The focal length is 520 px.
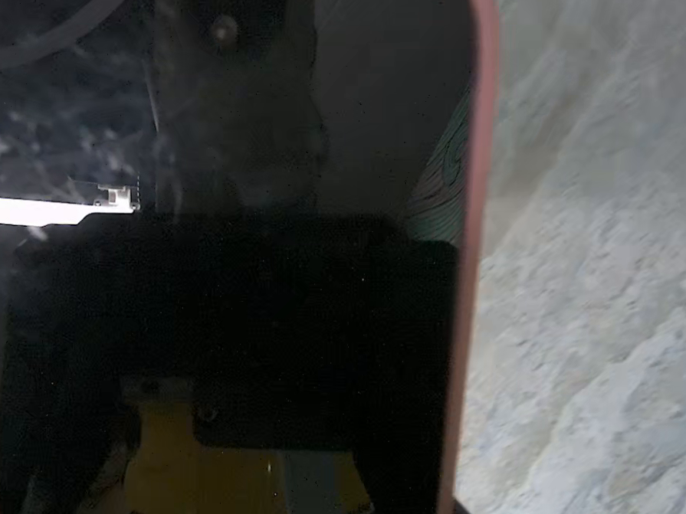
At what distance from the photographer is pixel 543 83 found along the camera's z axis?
0.718 ft

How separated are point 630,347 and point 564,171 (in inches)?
2.67

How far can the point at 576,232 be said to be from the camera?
22.4 cm

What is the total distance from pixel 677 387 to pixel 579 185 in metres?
0.081

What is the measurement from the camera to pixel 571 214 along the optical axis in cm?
22.4

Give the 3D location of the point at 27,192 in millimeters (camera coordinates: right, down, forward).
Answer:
(-39, -7, 57)

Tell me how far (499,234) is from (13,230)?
18.8cm

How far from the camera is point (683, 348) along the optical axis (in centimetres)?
23.5

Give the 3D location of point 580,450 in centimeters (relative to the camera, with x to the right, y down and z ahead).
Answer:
(8.6, 6.8, 22.9)

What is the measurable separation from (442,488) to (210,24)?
0.228 ft

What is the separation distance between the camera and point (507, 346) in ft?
0.727

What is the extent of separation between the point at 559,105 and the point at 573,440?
121mm

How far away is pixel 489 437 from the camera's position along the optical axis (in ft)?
0.728

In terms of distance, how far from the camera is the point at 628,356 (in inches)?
9.08

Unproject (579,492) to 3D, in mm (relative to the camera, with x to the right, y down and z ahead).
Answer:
(86, 84, 230)

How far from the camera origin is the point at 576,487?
229mm

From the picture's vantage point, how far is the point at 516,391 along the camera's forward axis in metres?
0.223

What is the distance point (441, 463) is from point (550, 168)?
6.42 inches
